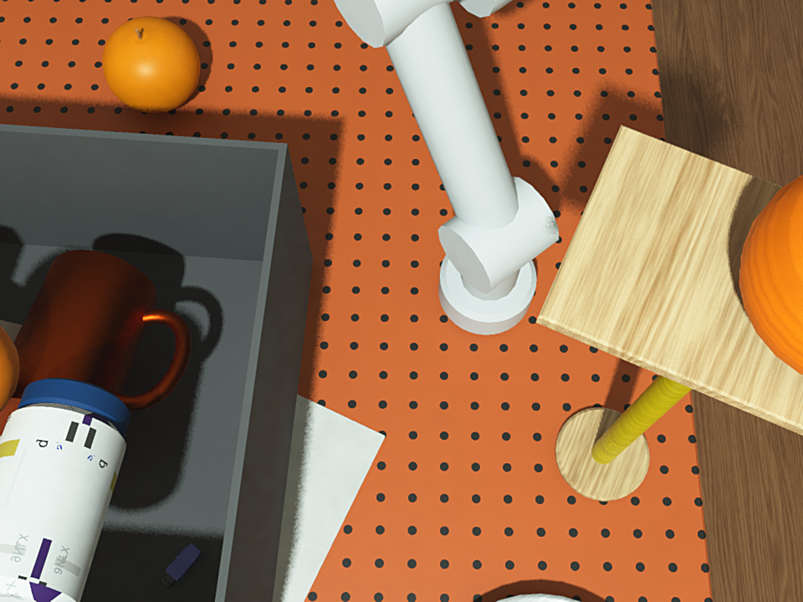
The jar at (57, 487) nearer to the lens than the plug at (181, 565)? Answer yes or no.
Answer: yes
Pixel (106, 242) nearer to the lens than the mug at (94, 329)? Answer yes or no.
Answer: no
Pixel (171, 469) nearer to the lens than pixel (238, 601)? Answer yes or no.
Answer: no
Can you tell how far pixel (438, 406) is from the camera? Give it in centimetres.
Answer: The depth of pixel (438, 406) is 64.9 centimeters.
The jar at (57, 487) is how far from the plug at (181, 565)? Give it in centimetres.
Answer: The direct distance between the plug at (181, 565) and the jar at (57, 487) works out to 17.0 centimeters.
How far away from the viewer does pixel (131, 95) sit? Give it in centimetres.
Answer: The distance from the camera to pixel (131, 95) is 69.0 centimeters.
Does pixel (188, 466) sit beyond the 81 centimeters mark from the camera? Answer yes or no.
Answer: no
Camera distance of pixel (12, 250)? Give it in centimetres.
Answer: The range from the camera to pixel (12, 250) is 68.8 centimeters.
